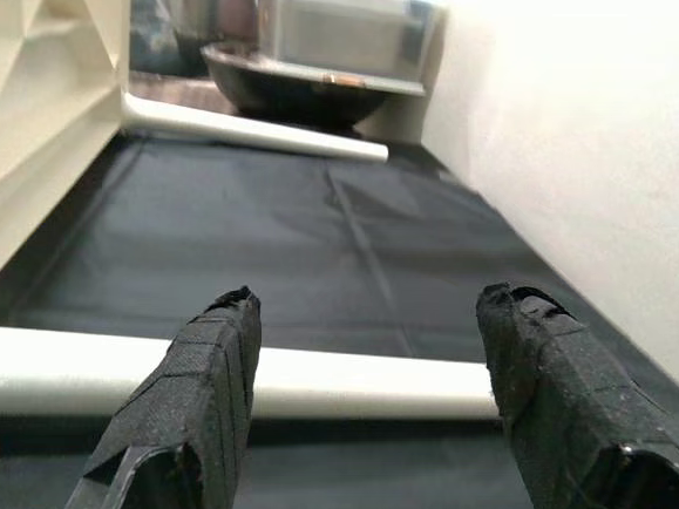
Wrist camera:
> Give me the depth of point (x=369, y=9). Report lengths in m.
approx. 0.797 m
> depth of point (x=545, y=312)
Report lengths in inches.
approx. 3.3 in
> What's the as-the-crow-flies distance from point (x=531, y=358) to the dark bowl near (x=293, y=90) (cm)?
approx. 83.0 cm
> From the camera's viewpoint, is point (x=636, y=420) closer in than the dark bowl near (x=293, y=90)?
yes
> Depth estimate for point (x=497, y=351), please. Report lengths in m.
approx. 0.095 m
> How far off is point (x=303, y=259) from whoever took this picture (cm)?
approx. 42.6 cm
